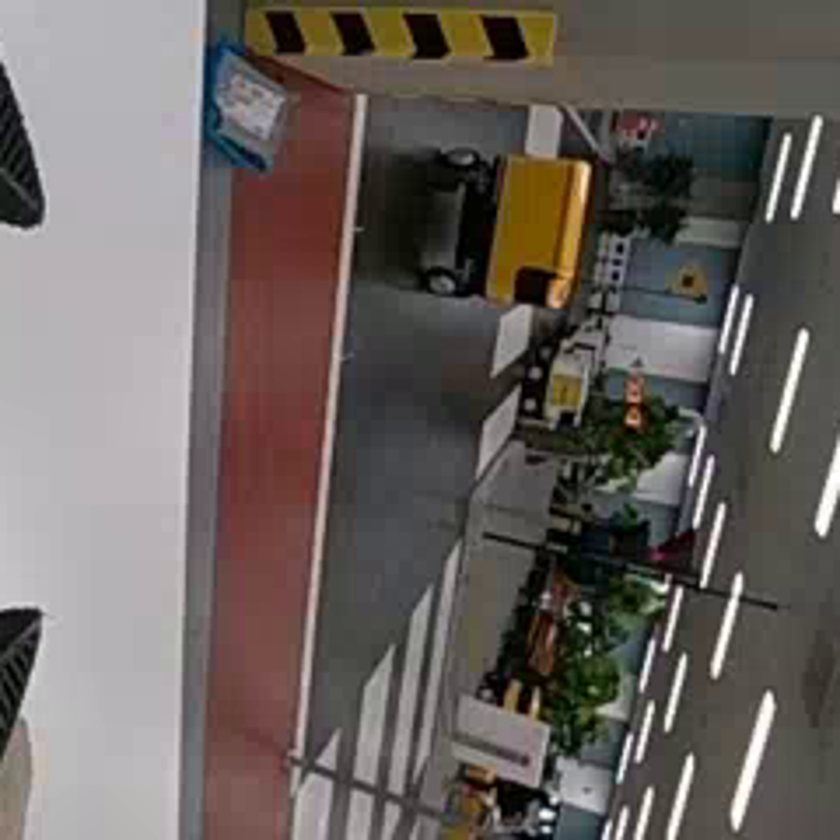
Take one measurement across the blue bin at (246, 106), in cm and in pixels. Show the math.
Physical size: about 24.4 cm
Edges: (242, 164), (251, 63)
Apparent size = sqrt((251 - 242)^2 + (164 - 63)^2) = 101 px
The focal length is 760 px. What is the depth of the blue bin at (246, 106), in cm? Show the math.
Depth = focal length * physical size / apparent size = 760 * 24.4 / 101 = 183.6 cm
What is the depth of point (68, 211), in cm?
40.3
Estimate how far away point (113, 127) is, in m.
0.421
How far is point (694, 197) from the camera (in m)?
13.388
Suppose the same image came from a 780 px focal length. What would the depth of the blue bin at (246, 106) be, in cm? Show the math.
Depth = focal length * physical size / apparent size = 780 * 24.4 / 101 = 188.4 cm
